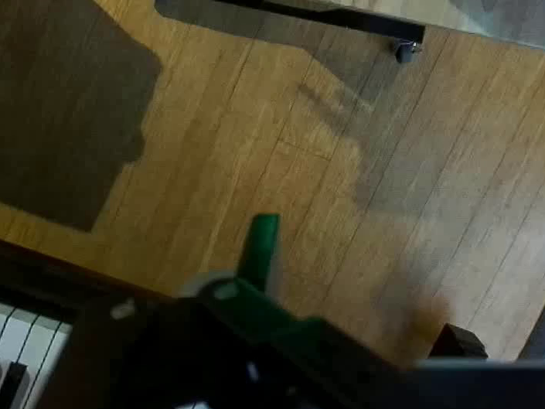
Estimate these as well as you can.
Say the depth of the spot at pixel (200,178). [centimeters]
136.6 cm or so.

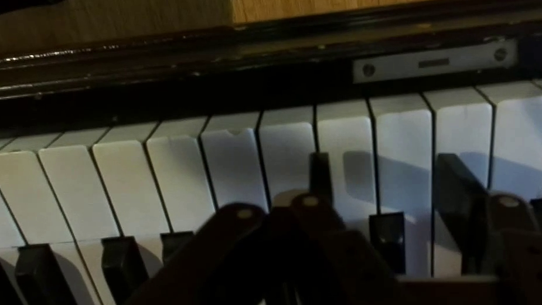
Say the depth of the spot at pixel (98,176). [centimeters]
19.5 cm or so.

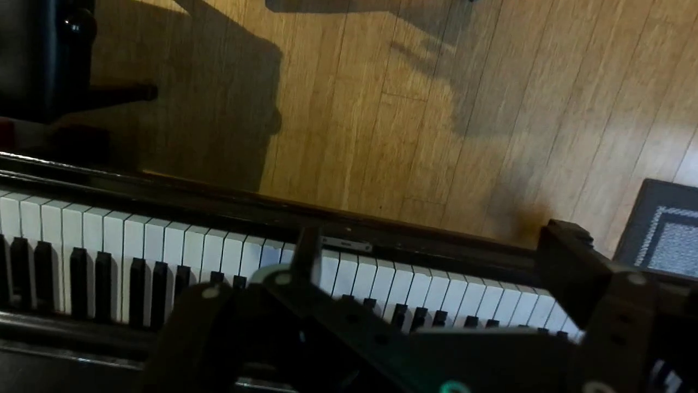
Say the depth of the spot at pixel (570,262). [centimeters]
13.5 cm or so.

